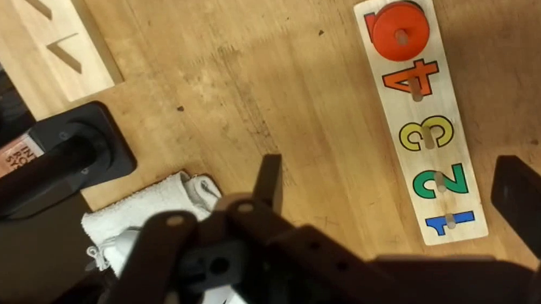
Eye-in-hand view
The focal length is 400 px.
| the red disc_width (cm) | 4.1 |
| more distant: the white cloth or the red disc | white cloth |
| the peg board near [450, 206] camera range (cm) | 33.7 |
